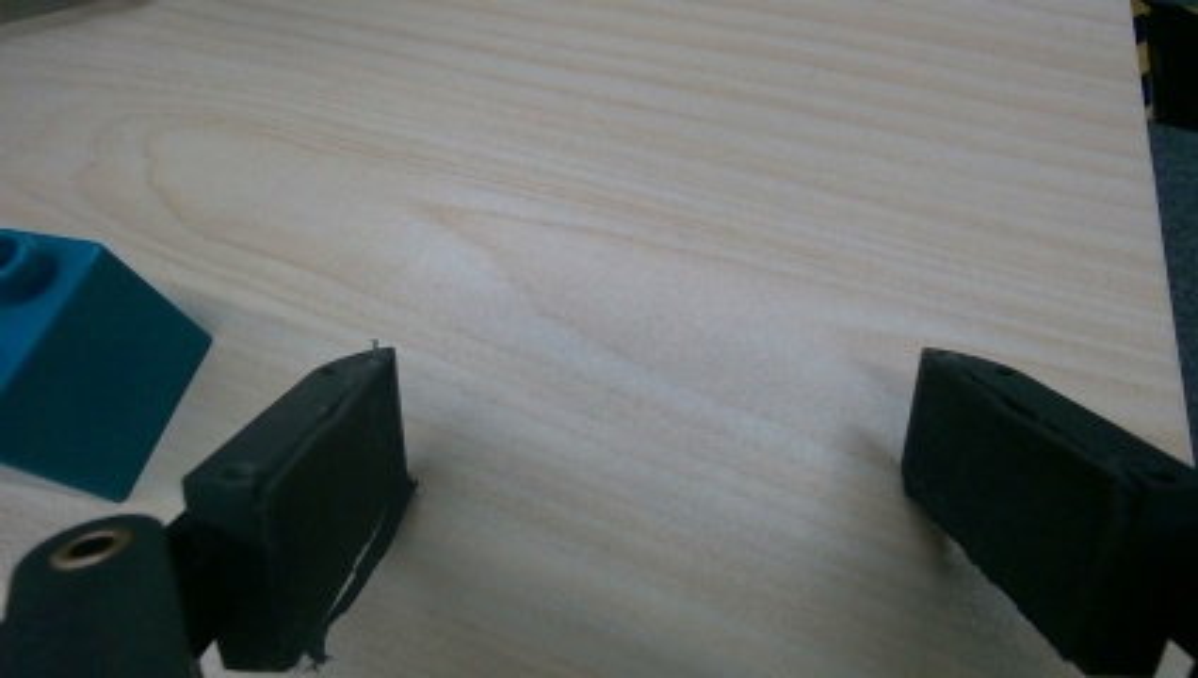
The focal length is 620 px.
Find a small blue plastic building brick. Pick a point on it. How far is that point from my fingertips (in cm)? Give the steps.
Where the fingertips would meet: at (646, 374), depth: about 11.2 cm
Small blue plastic building brick: at (103, 346), depth: about 9.1 cm
Ahead = object depth - fingertip depth = 9.1 - 11.2 = -2.1 cm
Right of the fingertips: about -8.3 cm
Down from the fingertips: about -0.5 cm
Total distance = sqrt(ahead^2 + right^2 + down^2) = sqrt((-2.1)^2 + (-8.3)^2 + (-0.5)^2) = 8.6 cm
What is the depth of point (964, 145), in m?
0.14
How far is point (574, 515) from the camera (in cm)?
9.8
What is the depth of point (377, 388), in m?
0.08
